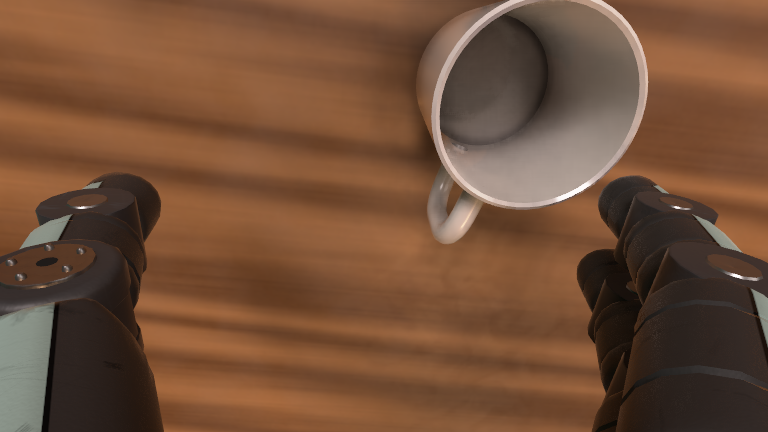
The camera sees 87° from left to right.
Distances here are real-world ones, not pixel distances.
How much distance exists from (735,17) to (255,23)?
0.258m

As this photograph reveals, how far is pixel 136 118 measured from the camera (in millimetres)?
237

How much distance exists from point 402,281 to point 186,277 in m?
0.150

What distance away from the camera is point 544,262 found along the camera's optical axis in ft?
0.933

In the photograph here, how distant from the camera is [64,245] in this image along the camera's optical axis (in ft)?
0.299

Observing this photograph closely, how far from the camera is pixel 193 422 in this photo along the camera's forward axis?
343mm

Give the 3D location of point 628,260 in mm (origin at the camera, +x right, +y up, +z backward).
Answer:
(68, -12, -114)

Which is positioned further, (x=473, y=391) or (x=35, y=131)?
(x=473, y=391)

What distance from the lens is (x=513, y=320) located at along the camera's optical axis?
1.001 ft

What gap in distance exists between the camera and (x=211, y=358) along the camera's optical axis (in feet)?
1.031

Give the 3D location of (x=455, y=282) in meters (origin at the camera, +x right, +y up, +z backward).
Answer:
(0.051, -0.047, -0.290)

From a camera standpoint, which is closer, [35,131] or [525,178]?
[525,178]

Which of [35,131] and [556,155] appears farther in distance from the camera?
[35,131]

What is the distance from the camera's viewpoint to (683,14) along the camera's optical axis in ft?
0.722

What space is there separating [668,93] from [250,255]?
276 millimetres

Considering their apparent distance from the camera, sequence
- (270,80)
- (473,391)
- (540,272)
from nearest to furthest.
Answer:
(270,80), (540,272), (473,391)

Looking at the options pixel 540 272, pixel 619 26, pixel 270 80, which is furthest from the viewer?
pixel 540 272

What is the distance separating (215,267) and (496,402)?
0.249 metres

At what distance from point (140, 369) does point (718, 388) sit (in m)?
0.089

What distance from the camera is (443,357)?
0.319m

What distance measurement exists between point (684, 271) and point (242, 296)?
26.7 centimetres

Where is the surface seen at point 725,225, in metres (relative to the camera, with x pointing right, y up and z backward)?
(0.229, -0.006, -0.275)

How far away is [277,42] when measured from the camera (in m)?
0.222
